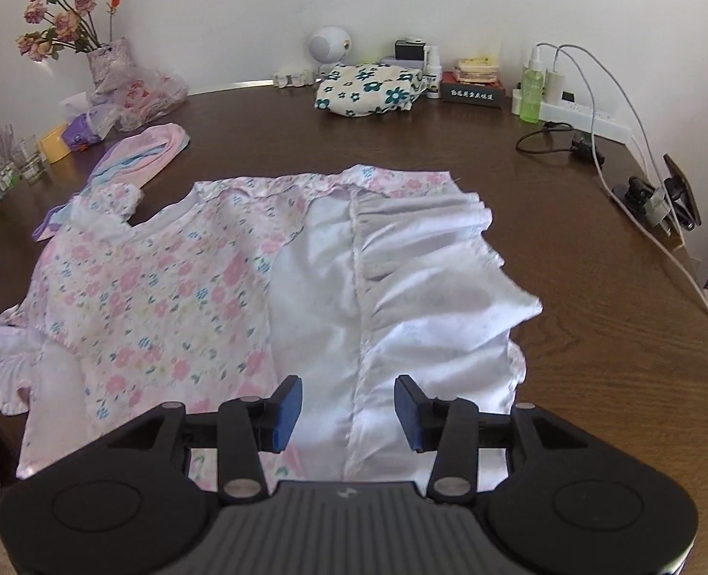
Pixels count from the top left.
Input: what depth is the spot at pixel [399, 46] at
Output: 20.9 in
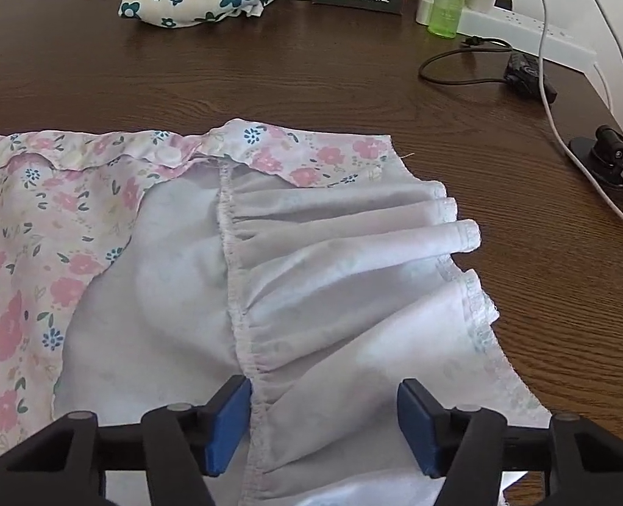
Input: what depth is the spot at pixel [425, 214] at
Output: 7.5 in
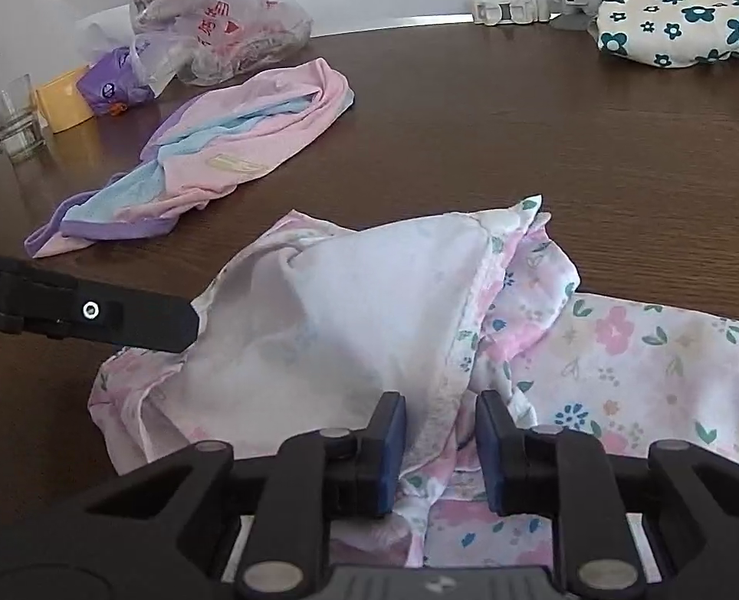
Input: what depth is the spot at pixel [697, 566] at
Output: 2.0 in
